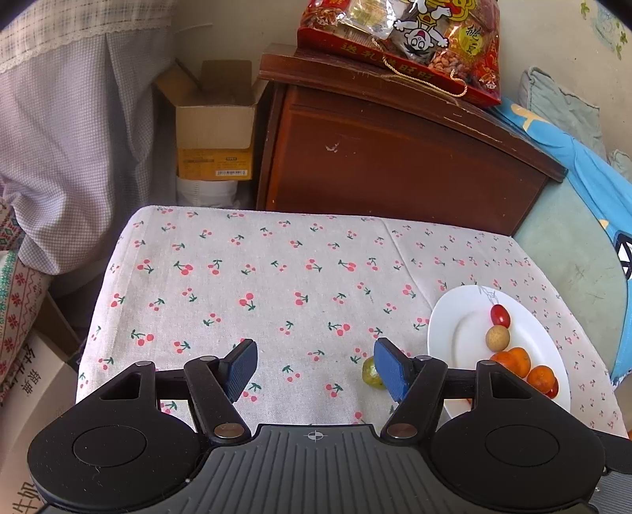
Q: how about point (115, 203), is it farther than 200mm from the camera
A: Yes
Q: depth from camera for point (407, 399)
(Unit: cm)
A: 7.4cm
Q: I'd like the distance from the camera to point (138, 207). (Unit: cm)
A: 38.1cm
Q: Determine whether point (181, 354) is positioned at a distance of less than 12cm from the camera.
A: No
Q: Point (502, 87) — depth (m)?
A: 0.564m
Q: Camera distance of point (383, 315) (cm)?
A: 26.2cm
